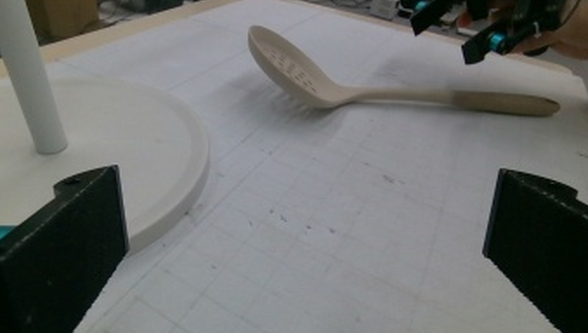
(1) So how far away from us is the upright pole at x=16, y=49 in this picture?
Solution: Roughly 19.5cm from the viewpoint.
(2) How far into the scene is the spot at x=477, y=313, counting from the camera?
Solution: I'd say 19.9cm.
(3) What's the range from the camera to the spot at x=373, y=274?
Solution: 20.8cm from the camera.
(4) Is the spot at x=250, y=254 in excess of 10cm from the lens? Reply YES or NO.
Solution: YES
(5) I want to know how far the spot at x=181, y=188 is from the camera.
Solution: 22.1cm.
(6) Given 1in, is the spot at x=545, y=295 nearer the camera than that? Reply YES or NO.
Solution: NO
